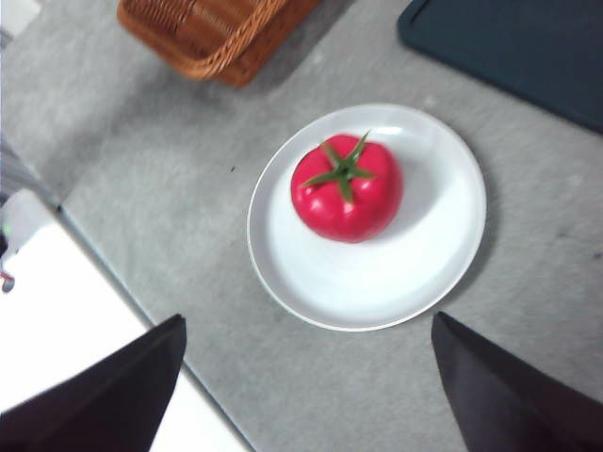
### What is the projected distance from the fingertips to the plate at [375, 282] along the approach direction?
Something like 0.176 m.

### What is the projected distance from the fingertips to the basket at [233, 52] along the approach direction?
Something like 0.299 m.

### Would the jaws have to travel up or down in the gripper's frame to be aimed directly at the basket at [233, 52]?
You'd move up.

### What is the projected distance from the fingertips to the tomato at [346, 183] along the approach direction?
Something like 0.170 m.

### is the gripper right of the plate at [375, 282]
Nope

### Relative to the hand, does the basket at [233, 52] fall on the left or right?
Should be left.

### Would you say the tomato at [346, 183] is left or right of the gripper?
It's right for the tomato at [346, 183].

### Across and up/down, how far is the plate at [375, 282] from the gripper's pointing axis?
Move 0.049 m to the right and 0.083 m down.

